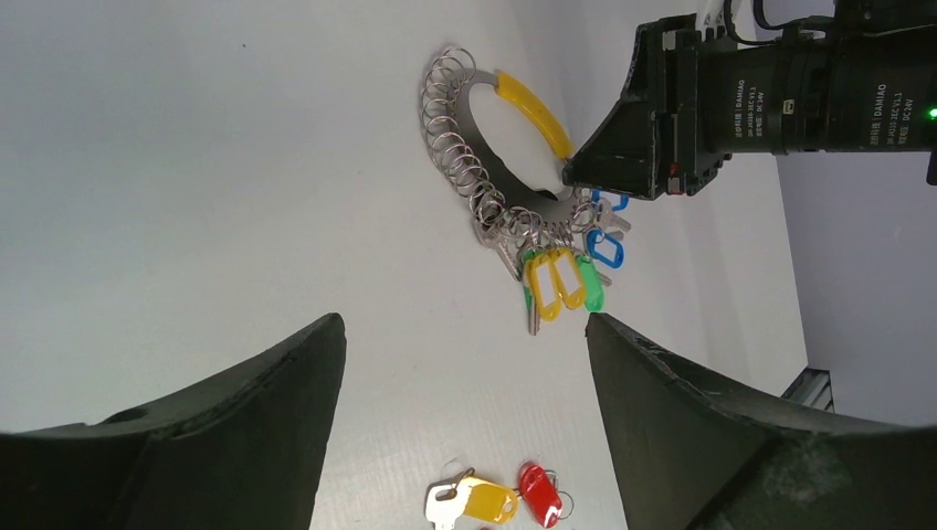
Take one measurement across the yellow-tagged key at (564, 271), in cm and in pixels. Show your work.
Real size ≈ 4.7 cm
Endpoints: (556, 250), (579, 306)
Size in the image = √((579 − 556)² + (306 − 250)²) = 61 px
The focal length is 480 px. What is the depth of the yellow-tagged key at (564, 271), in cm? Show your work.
Depth = focal length × real size ÷ size in the image = 480 × 4.7 ÷ 61 = 37.0 cm
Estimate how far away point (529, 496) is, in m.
0.313
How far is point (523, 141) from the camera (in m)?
0.337
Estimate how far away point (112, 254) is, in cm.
18.7
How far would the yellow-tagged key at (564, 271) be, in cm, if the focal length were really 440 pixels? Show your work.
Depth = focal length × real size ÷ size in the image = 440 × 4.7 ÷ 61 = 33.9 cm
